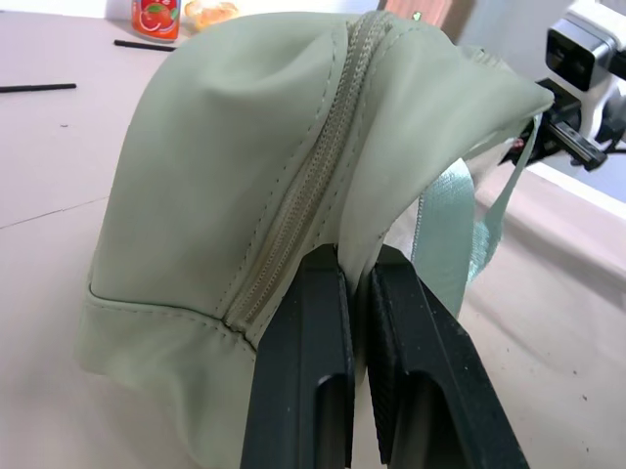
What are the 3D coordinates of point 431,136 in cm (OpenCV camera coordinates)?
(2.4, -2.0, 7.8)

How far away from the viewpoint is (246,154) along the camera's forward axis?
0.327 feet

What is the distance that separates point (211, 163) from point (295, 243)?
31 millimetres

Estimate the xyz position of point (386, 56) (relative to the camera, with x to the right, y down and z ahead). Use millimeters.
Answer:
(17, -42, 89)

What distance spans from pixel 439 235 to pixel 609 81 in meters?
0.257

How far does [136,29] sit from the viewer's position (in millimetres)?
537

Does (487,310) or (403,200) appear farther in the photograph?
(487,310)

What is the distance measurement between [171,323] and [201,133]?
0.187ft

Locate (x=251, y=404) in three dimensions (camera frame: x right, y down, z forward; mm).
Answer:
(-9, 25, 58)

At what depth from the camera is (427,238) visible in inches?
4.44

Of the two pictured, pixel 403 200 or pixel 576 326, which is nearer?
pixel 403 200

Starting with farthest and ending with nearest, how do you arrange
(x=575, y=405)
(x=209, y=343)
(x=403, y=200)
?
(x=575, y=405)
(x=209, y=343)
(x=403, y=200)

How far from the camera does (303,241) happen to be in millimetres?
101

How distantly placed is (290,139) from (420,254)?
50 mm

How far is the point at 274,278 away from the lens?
10.5 centimetres

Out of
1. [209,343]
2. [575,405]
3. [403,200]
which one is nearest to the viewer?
[403,200]

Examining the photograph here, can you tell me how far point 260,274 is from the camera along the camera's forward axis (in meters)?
0.106

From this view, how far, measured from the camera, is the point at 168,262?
110 millimetres

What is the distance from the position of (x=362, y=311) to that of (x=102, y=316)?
0.295 feet

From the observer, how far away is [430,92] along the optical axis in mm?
83

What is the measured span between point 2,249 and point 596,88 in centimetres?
38.8

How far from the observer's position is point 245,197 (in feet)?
0.336
